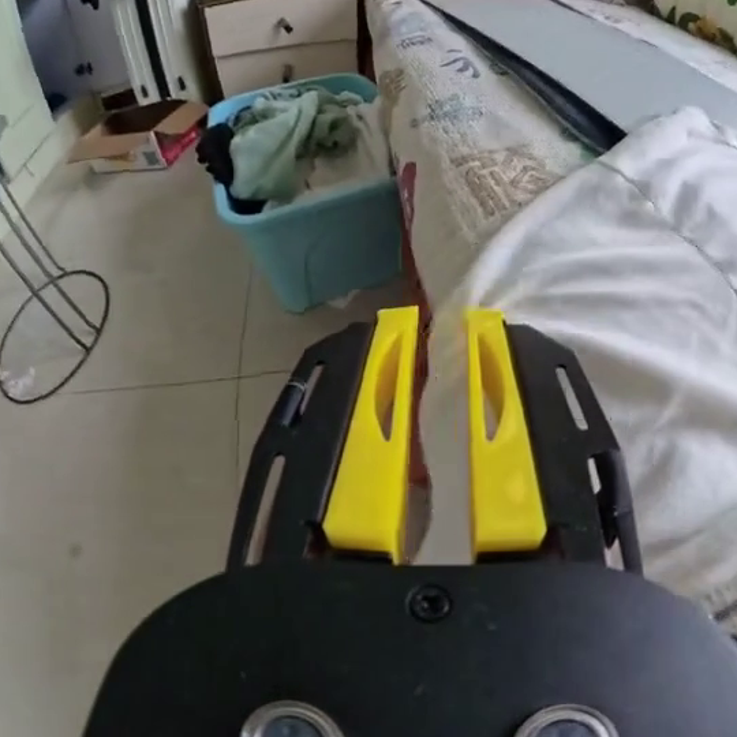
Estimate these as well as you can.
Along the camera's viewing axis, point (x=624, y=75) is 11.2 in out.
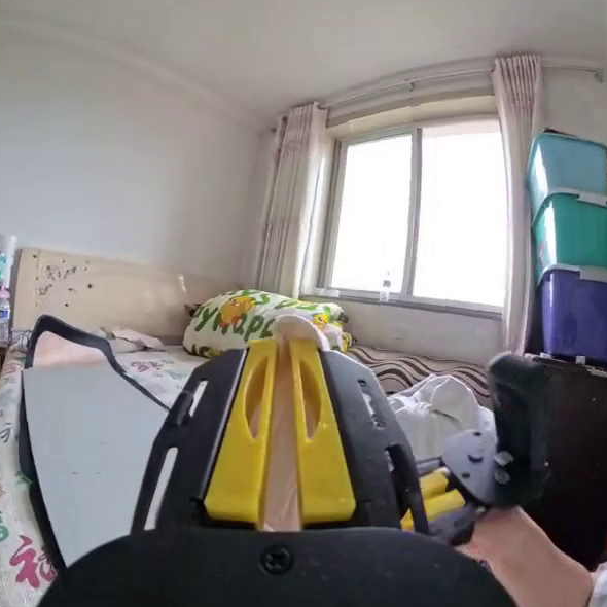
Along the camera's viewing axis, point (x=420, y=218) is 74.8 in out.
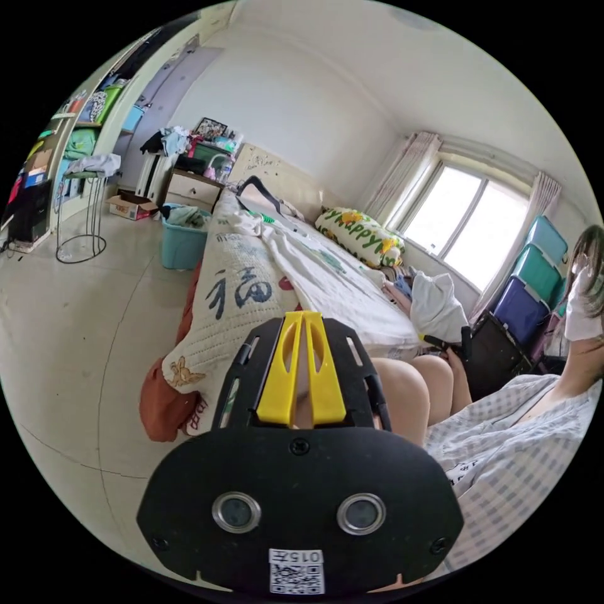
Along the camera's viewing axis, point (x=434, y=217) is 66.1 in out.
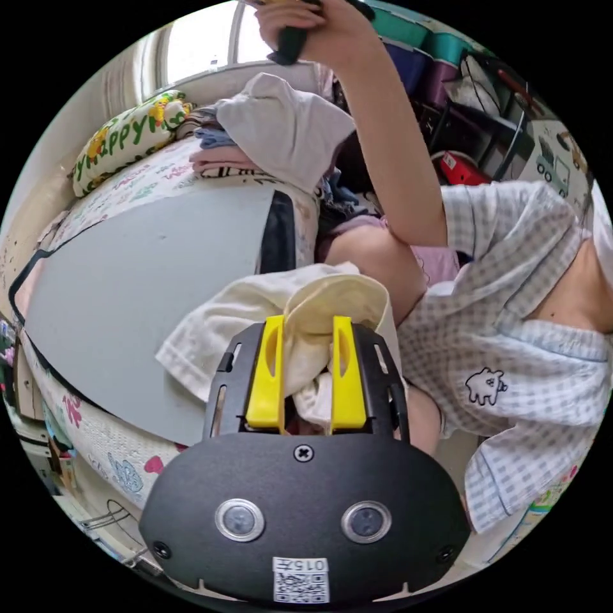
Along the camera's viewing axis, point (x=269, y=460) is 1.7 in out.
